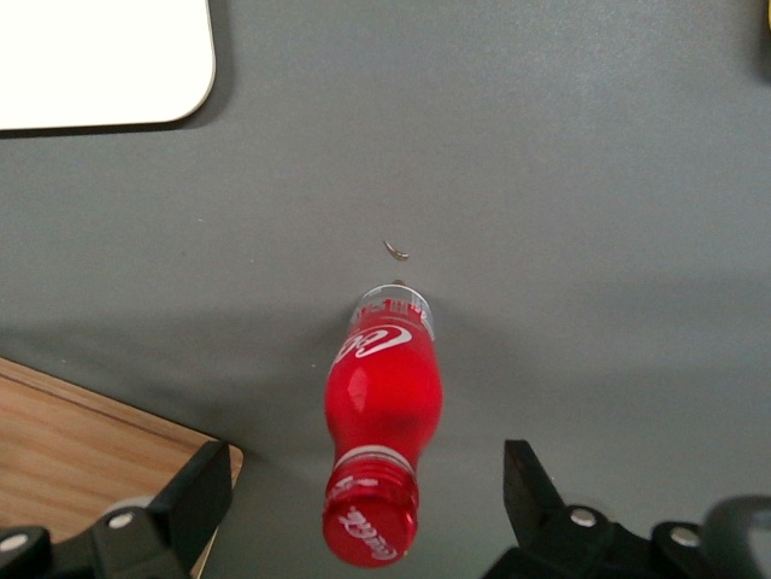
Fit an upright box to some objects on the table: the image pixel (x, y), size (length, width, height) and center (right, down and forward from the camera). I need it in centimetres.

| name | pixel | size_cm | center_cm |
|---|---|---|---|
| red coca-cola bottle | [383, 392] | [4.6, 3.5, 18.8] | [0.1, 3.5, 21.5] |

